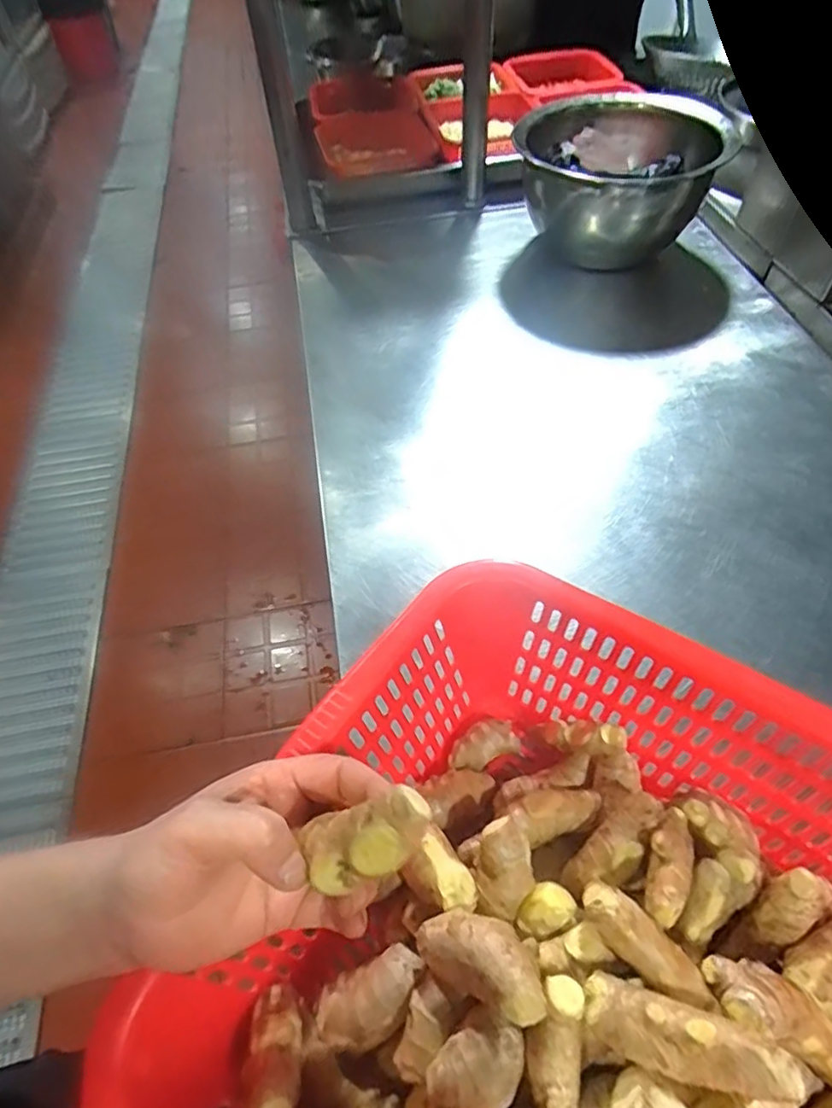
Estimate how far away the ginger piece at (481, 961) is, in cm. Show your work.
Opposite edges: (416, 932), (547, 1010)
True span ≈ 7.9 cm
Span in the image = √((547 − 416)² + (1010 − 932)²) = 152 px
Focal length ≈ 590 px
Depth = focal length × true span / span in the image = 590 × 7.9 / 152 = 30.7 cm
